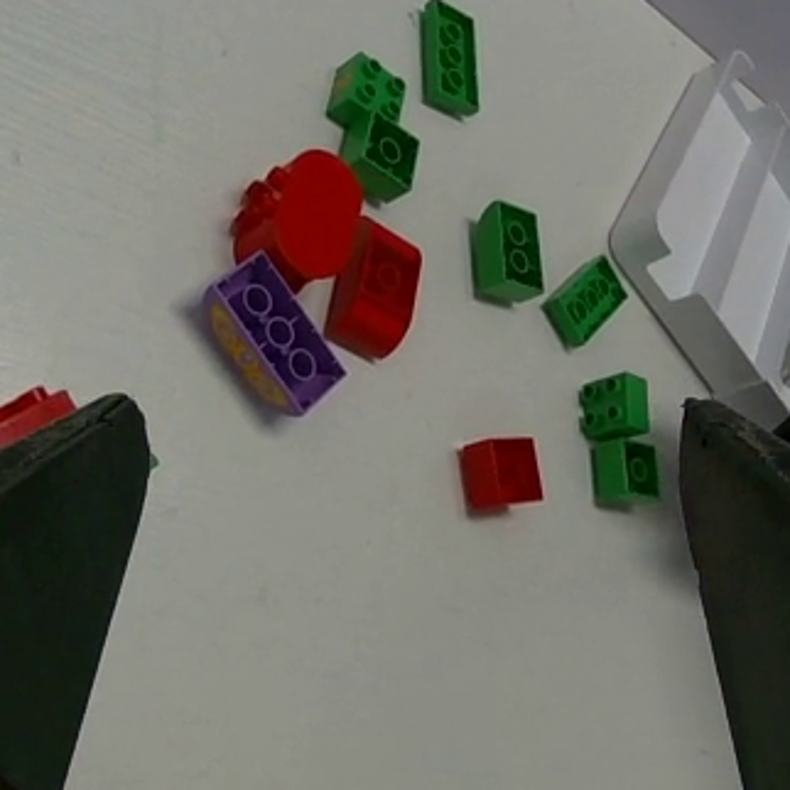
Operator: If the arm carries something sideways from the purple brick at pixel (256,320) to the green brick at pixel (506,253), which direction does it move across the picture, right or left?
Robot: Right
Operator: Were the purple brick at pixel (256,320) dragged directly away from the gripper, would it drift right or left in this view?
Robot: Left
